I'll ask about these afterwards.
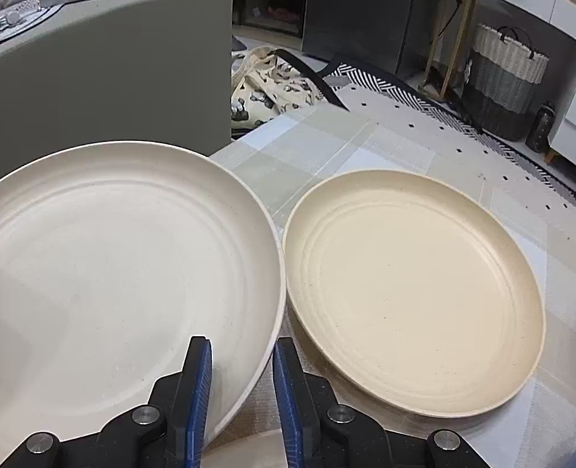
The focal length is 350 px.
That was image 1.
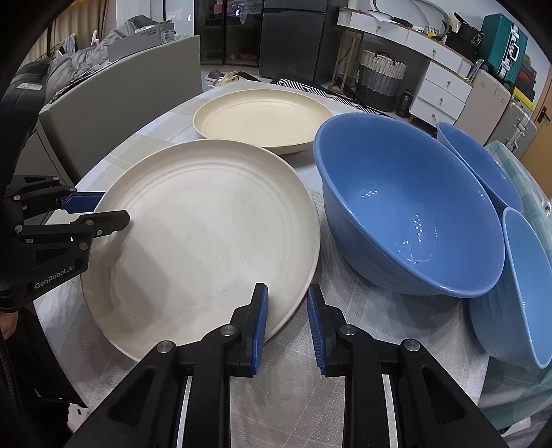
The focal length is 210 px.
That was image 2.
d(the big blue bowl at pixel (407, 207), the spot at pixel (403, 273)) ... 127 mm
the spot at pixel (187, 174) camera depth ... 180 mm
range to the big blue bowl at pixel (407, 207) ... 180 mm
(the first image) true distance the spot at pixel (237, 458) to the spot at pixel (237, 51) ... 1632 mm
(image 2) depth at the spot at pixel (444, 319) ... 148 mm
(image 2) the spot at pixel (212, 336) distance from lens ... 72 mm
